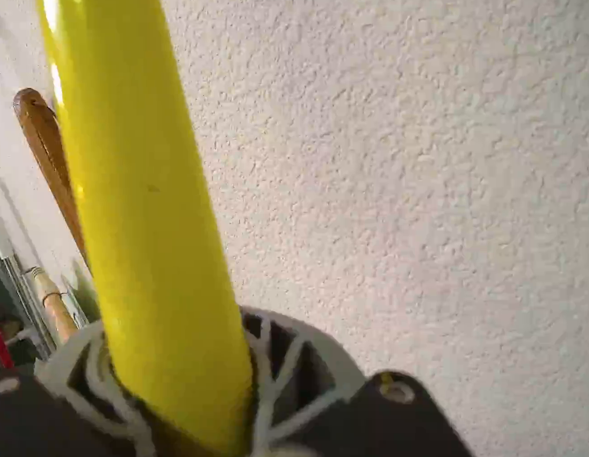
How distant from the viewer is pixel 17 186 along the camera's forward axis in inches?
23.00

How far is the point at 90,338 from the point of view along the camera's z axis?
3.61 inches

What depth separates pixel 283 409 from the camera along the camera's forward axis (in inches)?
3.14

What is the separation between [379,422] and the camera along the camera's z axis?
3.00 inches

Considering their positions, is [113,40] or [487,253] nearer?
[113,40]

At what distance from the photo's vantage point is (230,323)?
0.269ft

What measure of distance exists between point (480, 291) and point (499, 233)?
0.03 m

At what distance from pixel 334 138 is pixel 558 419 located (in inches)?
6.38

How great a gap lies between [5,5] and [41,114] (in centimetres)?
12.9

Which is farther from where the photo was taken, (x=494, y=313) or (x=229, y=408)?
(x=494, y=313)

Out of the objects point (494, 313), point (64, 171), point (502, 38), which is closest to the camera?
point (502, 38)

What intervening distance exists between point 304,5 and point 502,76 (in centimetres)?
8.5

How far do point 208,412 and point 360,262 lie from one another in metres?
0.16

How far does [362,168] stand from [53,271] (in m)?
0.59

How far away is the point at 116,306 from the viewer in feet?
0.25

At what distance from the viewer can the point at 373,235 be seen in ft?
0.72

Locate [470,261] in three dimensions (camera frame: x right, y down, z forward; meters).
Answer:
(0.074, 0.014, 0.195)

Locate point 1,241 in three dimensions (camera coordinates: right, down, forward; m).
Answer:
(-0.498, 0.031, 0.671)

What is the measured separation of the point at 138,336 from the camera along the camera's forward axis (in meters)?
0.08

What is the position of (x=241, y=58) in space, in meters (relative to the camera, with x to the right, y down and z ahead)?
(-0.025, -0.087, 0.216)

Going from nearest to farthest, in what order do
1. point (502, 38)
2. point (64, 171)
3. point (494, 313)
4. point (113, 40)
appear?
point (113, 40)
point (502, 38)
point (494, 313)
point (64, 171)

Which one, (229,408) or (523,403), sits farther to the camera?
(523,403)

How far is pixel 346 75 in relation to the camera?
0.19 metres
